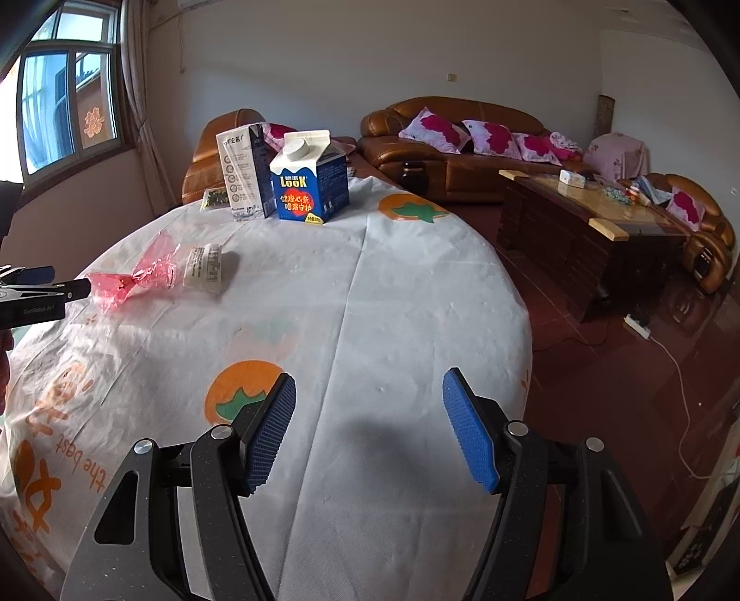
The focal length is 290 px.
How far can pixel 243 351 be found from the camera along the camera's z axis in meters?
0.17

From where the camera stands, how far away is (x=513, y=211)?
1.33 metres

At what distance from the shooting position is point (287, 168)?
0.30 meters

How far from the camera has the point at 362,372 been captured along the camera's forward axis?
0.15m

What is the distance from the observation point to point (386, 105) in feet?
7.33

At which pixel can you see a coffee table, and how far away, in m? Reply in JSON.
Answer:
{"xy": [592, 213], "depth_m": 0.874}

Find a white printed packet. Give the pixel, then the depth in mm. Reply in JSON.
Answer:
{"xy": [204, 268], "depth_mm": 238}

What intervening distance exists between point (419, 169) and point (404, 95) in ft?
3.92

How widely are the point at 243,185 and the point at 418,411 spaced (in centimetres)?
35.0

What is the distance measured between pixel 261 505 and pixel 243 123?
5.663 ft

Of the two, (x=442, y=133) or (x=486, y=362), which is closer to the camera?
(x=486, y=362)

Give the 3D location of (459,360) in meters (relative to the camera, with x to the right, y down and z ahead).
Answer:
(0.053, 0.032, 0.153)

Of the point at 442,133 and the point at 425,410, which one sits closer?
the point at 425,410

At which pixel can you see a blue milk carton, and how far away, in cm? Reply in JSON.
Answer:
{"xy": [310, 185], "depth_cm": 30.8}

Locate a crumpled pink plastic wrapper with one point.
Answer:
(134,278)

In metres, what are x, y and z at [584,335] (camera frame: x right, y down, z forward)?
(0.919, 0.138, 0.942)

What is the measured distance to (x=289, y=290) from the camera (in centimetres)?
22.4

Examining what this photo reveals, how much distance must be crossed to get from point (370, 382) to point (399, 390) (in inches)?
0.65

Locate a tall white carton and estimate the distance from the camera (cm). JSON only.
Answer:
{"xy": [245, 176], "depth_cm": 32.7}

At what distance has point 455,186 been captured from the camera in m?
1.81

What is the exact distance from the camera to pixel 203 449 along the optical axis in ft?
0.20

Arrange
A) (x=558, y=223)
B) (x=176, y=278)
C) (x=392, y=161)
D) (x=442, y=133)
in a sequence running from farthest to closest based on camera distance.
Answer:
(x=442, y=133) > (x=392, y=161) > (x=558, y=223) > (x=176, y=278)
